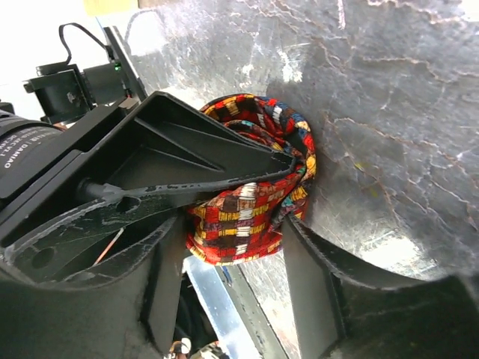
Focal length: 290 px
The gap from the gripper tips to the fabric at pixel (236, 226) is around 0.014 metres.
